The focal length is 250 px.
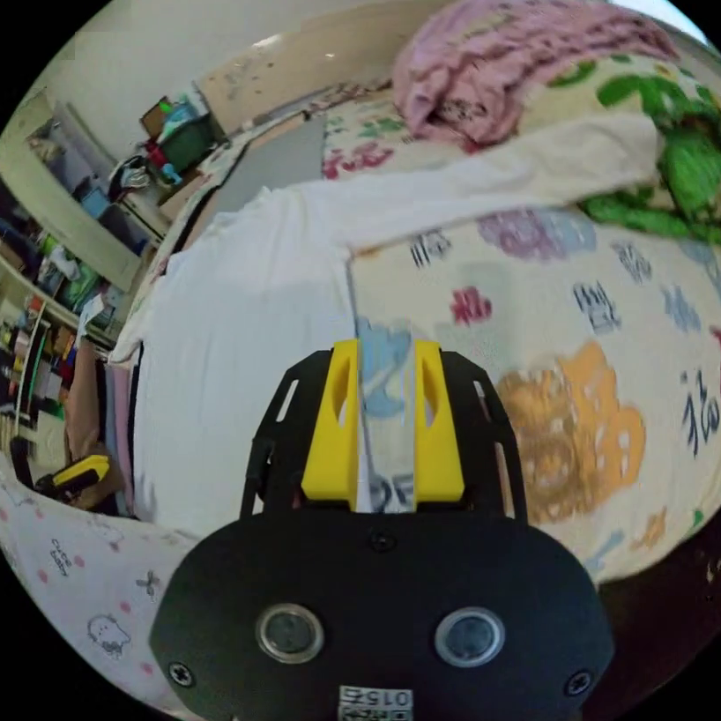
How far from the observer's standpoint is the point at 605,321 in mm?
201

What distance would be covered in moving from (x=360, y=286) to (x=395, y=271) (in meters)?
0.05

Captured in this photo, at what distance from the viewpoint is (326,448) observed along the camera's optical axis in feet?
0.24

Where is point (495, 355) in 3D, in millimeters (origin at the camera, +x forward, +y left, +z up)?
(239, -143, 4)

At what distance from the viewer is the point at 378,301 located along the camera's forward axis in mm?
312

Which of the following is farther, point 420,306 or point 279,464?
point 420,306

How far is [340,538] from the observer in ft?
0.15

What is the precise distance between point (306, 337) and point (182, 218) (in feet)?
3.68

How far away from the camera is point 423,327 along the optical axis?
0.28 metres

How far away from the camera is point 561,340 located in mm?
216

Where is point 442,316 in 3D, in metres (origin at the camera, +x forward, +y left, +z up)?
(0.275, -0.094, 0.051)

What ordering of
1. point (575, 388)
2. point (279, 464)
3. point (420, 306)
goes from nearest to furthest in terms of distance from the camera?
point (279, 464)
point (575, 388)
point (420, 306)

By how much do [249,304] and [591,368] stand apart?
47.9 cm

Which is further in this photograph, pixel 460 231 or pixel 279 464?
pixel 460 231

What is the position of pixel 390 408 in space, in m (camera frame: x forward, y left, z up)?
(0.261, -0.031, -0.051)

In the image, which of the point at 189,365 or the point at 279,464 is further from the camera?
the point at 189,365

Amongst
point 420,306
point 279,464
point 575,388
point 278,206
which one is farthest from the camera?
point 278,206

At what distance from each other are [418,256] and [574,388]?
25.3 cm

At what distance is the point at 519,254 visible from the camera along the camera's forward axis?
0.26 m

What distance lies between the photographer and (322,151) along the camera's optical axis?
583mm

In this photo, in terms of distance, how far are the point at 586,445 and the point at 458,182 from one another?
1.372 ft

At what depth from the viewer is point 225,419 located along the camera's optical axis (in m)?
0.32

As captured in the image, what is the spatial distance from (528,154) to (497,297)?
0.27m
